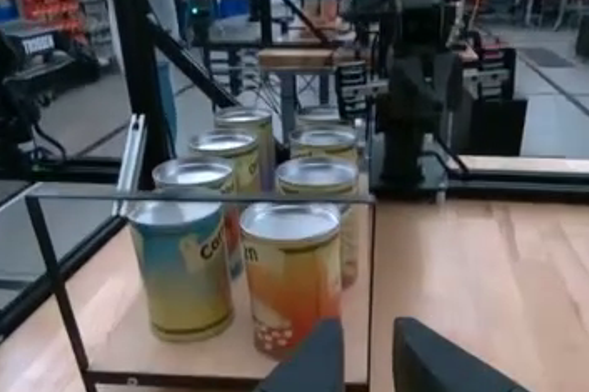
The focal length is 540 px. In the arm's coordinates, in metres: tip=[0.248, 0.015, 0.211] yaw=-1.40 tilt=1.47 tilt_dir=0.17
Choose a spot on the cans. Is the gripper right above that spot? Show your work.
Cans: pixel (294, 272)
Going straight down, the gripper lands: below the image
Error right in the image ~ -0.032 m
Error up in the image ~ 0.211 m
Image right, in the arm's axes = (cos(yaw), sin(yaw)) = (cos(-1.40), sin(-1.40)) = (0.170, -0.985)
Image up, in the arm's axes = (-sin(yaw), cos(yaw)) = (0.985, 0.170)
Move = error right * image right + error up * image up = -0.032 * (0.170, -0.985) + 0.211 * (0.985, 0.170) = (0.202, 0.067) m
Goal = tip + move = (0.248, 0.015) + (0.202, 0.067) = (0.450, 0.082) m
Distance to move = sqrt(0.202**2 + 0.067**2) = 0.213 m
Lined up (within 0.02 m)? 0.213 >= 0.02, so no
